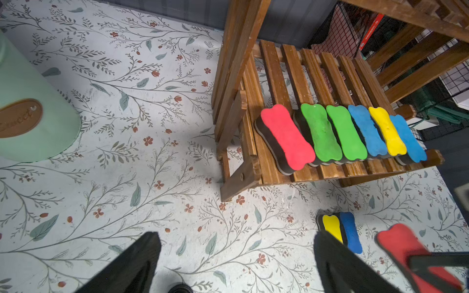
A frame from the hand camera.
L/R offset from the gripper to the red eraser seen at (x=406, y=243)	206 mm to the right
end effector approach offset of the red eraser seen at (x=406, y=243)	63 mm
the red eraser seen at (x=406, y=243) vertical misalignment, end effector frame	98 mm down
